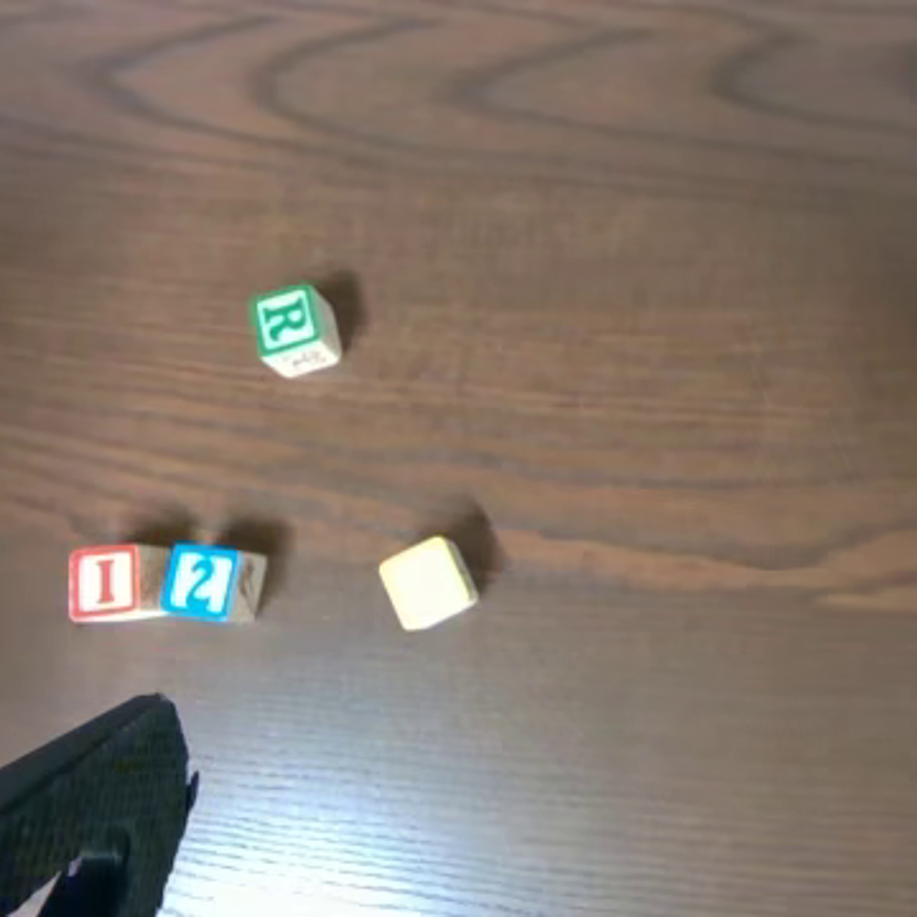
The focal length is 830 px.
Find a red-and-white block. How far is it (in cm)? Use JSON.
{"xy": [115, 571], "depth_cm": 35.2}
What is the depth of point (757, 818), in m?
0.349
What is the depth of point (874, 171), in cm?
40.7
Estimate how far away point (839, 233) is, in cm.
40.1
